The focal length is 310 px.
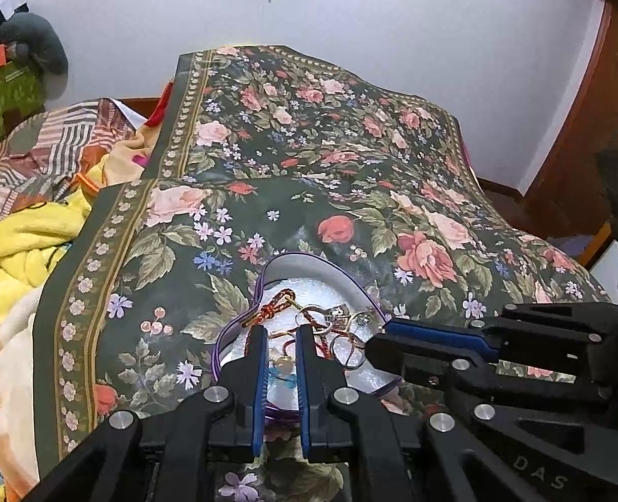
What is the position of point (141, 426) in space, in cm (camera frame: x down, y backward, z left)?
(4.5, -6.1, 4.2)

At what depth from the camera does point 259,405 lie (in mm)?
76

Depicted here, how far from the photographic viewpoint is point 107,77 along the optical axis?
1.050m

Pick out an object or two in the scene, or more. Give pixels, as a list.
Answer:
- yellow blanket [8, 286]
- red-gold braided cord [269, 310]

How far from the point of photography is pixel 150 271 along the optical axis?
0.583ft

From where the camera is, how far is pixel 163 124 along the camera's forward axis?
0.428 m

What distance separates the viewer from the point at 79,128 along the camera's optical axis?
61.8 cm

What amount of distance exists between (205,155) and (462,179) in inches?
23.80

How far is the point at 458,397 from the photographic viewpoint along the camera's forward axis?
0.286 ft

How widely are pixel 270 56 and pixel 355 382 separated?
2.222 feet

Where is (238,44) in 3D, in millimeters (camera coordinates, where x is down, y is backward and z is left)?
(-908, -1112, 290)

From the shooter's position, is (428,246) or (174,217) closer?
(174,217)

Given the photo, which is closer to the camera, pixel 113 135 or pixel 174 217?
pixel 174 217

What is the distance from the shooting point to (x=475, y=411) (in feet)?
0.246

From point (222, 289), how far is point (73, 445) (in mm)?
140

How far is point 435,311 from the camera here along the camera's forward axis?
0.210 m

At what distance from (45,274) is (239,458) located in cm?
28.4

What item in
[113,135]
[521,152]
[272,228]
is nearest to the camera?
[272,228]
